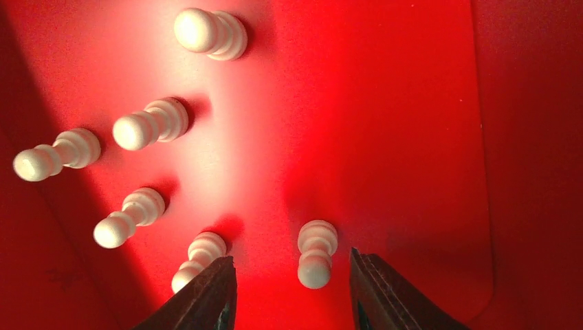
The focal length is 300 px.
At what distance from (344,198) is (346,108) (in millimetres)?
35

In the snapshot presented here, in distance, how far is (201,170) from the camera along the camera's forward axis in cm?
12.0

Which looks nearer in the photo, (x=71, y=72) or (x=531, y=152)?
(x=531, y=152)

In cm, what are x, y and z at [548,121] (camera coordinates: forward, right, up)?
(7.1, 6.2, 1.1)

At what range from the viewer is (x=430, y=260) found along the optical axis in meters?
0.121

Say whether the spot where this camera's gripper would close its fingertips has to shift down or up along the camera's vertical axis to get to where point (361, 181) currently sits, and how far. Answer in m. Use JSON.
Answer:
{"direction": "up", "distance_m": 0.029}

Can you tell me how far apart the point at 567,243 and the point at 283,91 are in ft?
0.304

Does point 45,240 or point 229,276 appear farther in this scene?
point 45,240

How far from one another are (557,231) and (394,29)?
0.074 m

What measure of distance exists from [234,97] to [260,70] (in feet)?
0.046

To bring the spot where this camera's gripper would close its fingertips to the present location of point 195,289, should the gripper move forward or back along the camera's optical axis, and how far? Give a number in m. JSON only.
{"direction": "back", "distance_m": 0.025}

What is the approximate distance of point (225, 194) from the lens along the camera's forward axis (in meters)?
0.122

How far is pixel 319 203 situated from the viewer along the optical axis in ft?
0.389

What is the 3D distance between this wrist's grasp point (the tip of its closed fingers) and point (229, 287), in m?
0.022

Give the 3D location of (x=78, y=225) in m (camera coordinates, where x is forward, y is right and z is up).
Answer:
(0.137, -0.100, -0.027)

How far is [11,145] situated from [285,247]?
126 millimetres

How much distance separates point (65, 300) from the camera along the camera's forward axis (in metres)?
0.133

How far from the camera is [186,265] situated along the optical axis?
112 mm

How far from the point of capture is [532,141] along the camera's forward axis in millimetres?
78

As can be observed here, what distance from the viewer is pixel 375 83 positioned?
0.332 ft

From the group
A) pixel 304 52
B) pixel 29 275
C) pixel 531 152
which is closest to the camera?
pixel 531 152

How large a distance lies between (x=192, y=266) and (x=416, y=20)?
0.116 m

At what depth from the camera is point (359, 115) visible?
10.5cm

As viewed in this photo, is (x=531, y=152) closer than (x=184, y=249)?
Yes

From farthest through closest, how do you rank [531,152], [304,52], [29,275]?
[29,275], [304,52], [531,152]

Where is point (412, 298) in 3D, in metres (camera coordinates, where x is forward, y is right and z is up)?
(0.064, 0.026, -0.028)

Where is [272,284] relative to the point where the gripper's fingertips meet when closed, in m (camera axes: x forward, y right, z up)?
(0.040, -0.011, -0.020)
